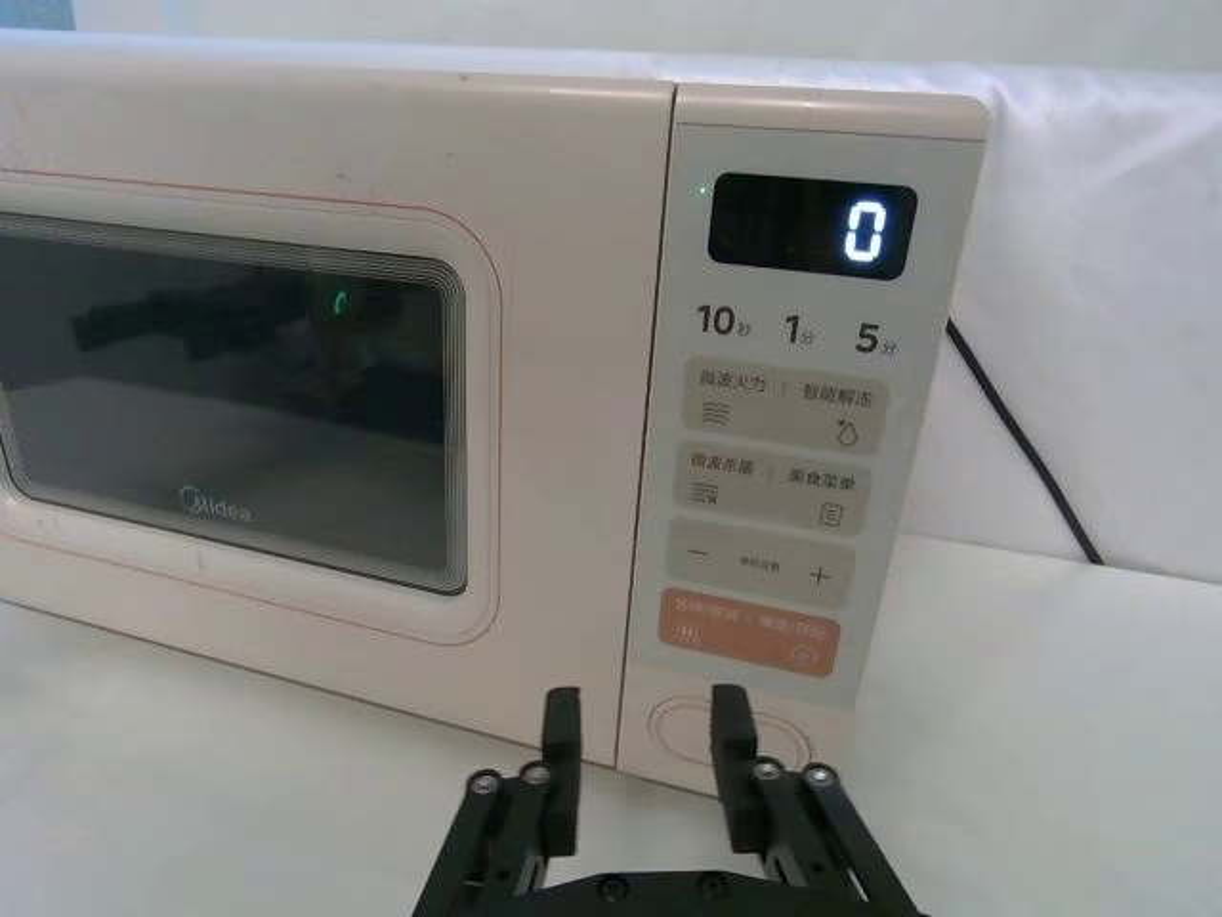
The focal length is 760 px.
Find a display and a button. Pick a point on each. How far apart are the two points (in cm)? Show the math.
Display: at (787, 224), depth ≈ 20.1 cm
Button: at (736, 558), depth ≈ 24.1 cm
Offset across the image ≈ 9.5 cm
Depth offset = 24.1 − 20.1 = 4.0 cm
Distance = √(offset across the image² + depth offset²) = √(9.5² + 4.0²) = 10.3 cm
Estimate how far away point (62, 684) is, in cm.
33.0
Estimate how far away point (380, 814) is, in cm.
28.0
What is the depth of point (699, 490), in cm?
23.6
